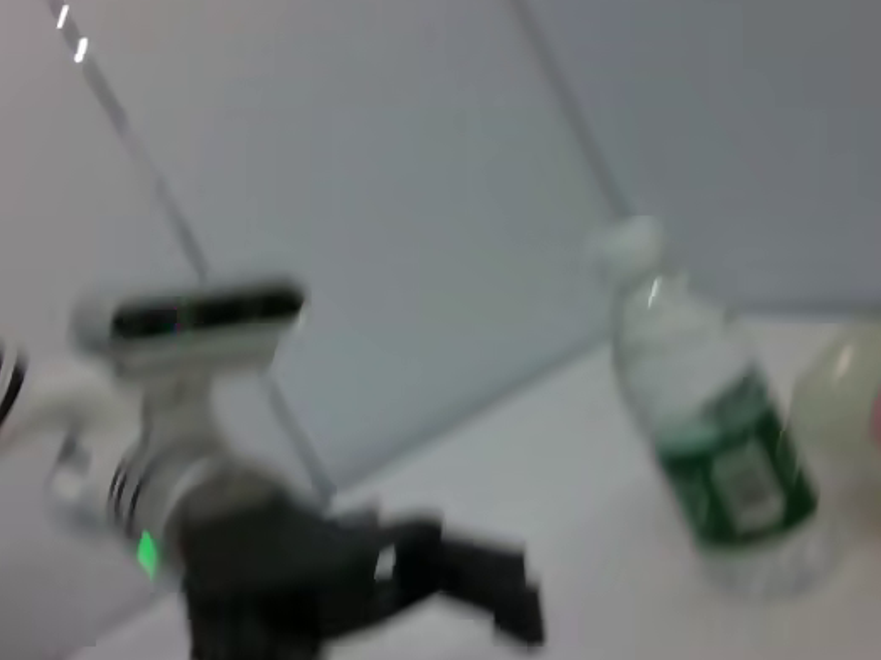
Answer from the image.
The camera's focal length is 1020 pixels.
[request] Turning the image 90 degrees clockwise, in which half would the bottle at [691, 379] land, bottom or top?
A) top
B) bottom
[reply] B) bottom
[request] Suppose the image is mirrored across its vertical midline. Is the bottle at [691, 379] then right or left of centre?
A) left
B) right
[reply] A) left
